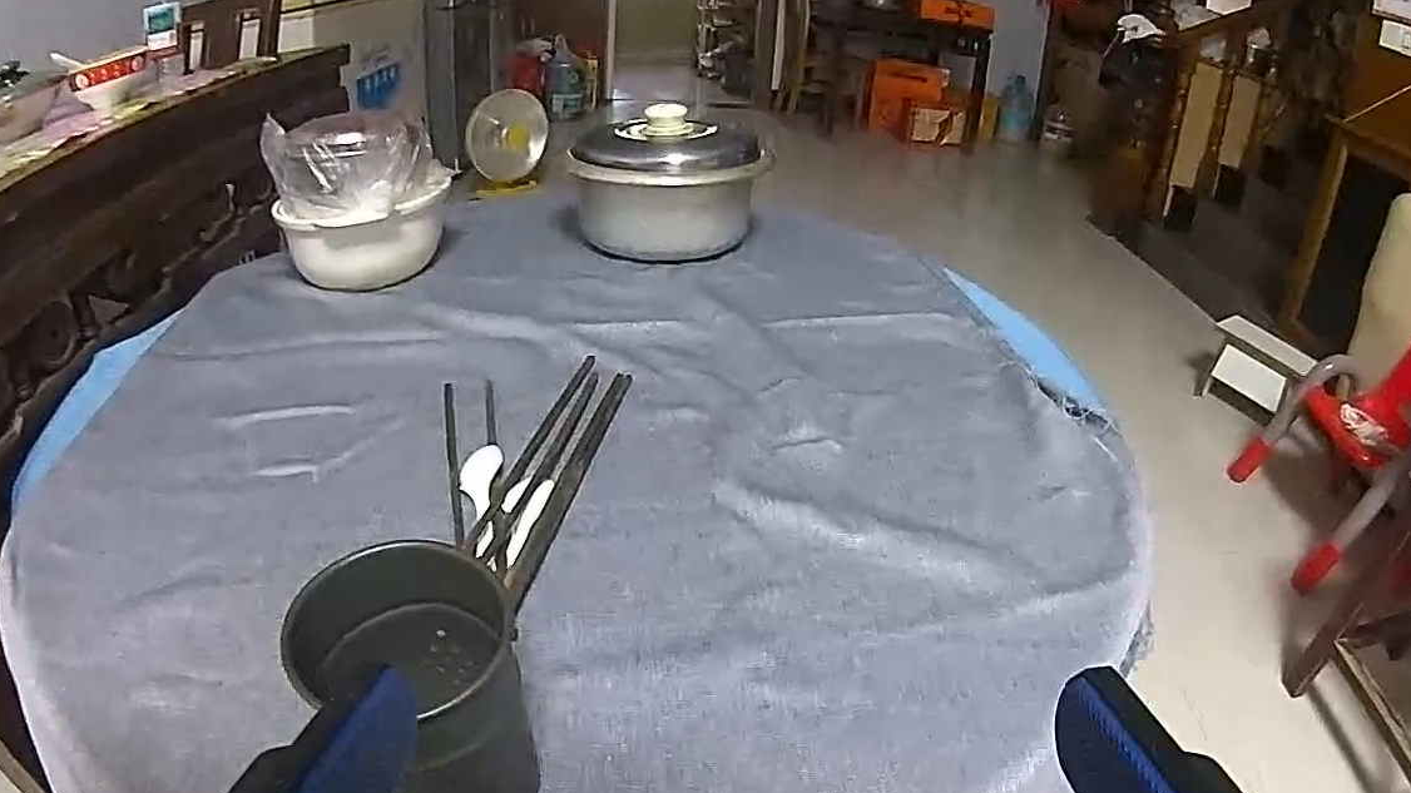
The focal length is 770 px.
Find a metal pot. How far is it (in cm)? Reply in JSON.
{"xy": [664, 182], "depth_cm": 66.1}
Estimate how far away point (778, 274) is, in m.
0.728
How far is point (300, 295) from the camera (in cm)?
64.7
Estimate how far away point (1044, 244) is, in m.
2.736
